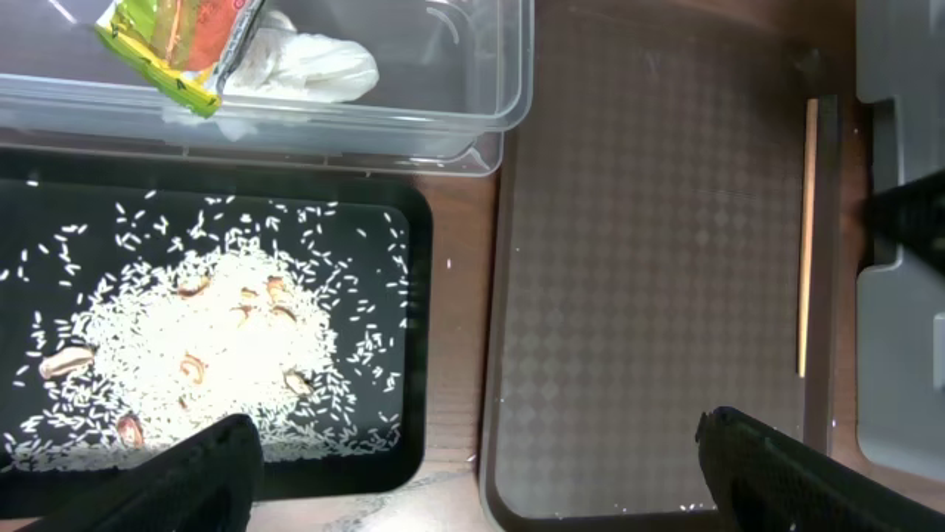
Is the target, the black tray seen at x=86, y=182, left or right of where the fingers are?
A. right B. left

B. left

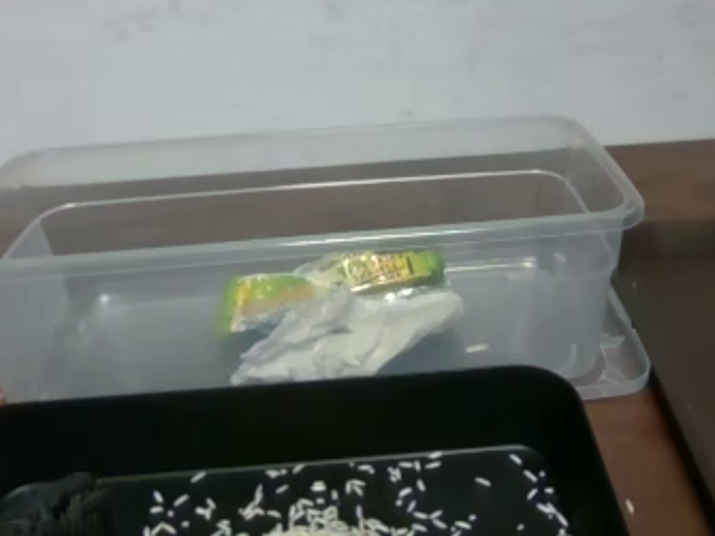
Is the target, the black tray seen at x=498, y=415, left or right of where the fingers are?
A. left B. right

B. right

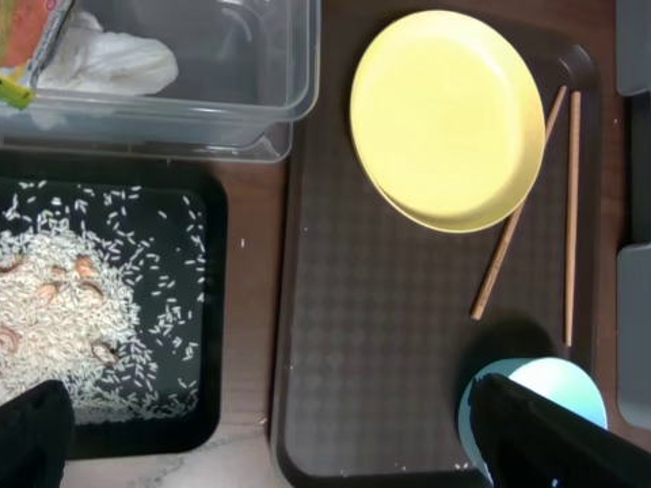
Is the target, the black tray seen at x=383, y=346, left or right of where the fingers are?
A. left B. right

B. right

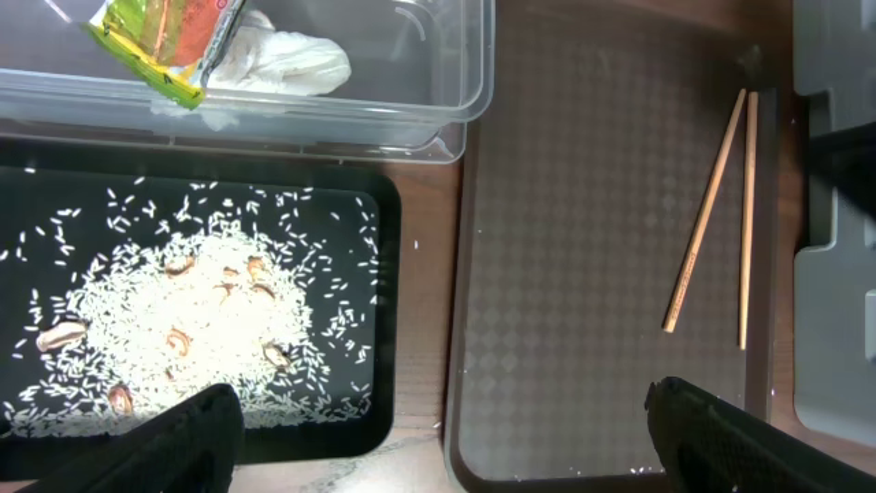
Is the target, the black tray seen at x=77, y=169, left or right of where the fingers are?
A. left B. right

A. left

